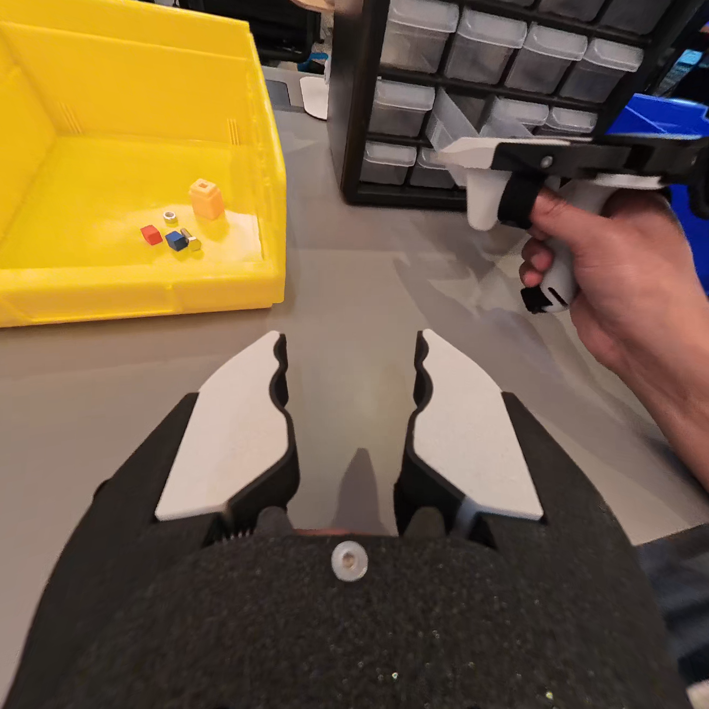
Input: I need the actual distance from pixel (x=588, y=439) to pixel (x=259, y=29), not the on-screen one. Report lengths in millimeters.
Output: About 2029 mm
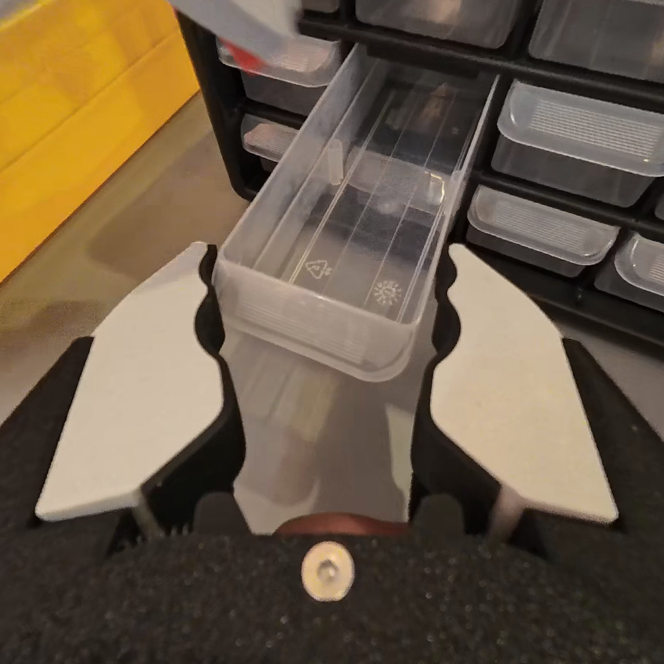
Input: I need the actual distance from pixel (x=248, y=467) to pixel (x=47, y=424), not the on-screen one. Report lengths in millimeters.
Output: About 121 mm
